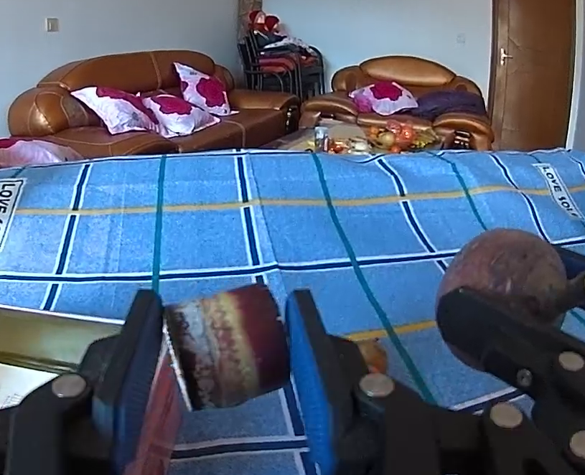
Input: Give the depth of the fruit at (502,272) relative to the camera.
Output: Its depth is about 0.4 feet.
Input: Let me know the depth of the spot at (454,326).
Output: Its depth is about 0.4 feet.
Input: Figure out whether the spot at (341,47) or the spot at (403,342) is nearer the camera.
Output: Pretty sure it's the spot at (403,342).
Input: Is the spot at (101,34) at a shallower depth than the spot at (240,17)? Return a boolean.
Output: true
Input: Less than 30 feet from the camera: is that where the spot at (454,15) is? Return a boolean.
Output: true
